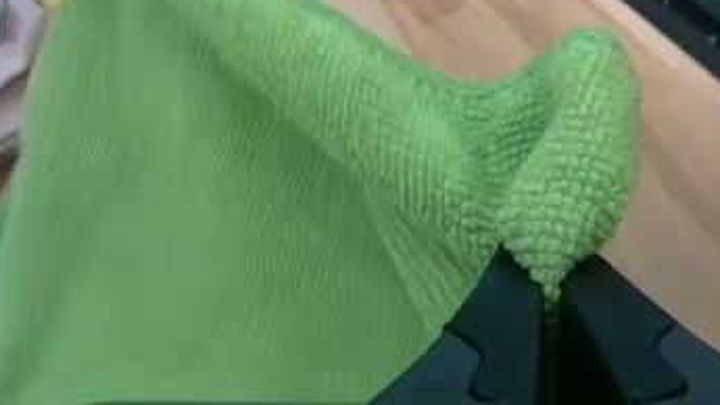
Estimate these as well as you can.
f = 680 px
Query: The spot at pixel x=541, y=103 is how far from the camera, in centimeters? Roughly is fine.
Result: 11 cm
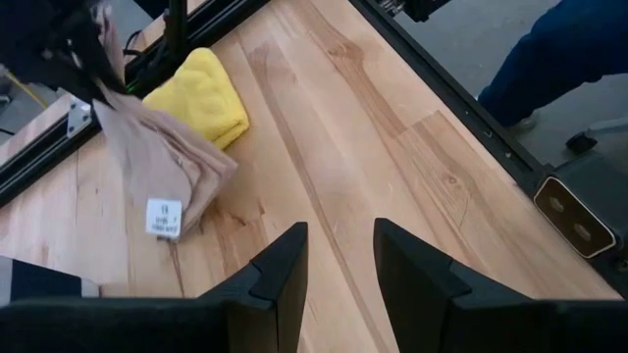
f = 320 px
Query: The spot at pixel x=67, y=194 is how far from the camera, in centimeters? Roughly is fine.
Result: 46 cm
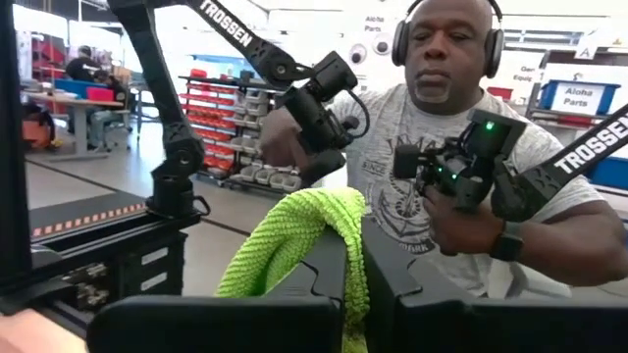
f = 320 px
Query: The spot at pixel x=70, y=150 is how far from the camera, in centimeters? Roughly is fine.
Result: 451 cm
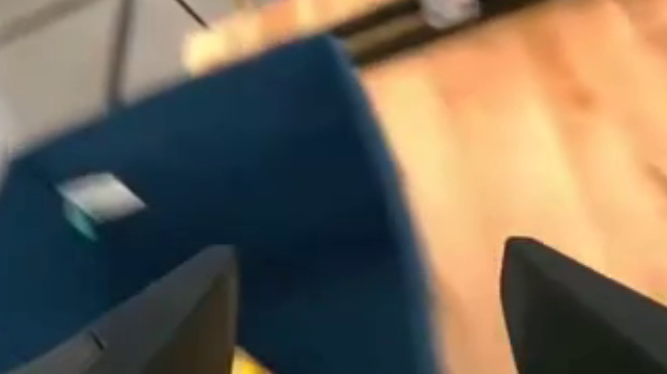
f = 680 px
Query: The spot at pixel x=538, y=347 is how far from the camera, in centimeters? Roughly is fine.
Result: 9 cm
